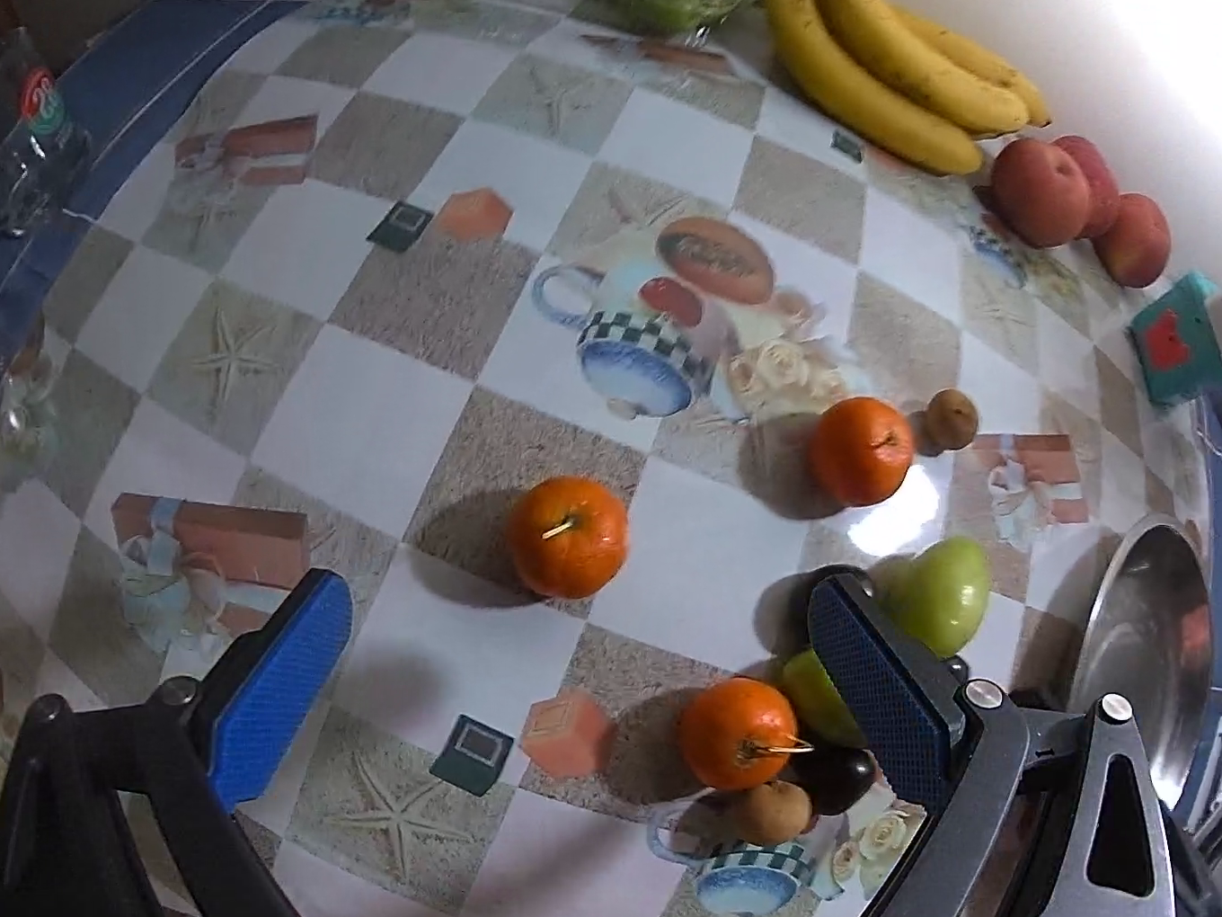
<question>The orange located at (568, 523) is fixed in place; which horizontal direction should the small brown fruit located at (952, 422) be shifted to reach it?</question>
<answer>left</answer>
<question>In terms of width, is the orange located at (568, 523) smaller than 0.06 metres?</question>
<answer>Yes.</answer>
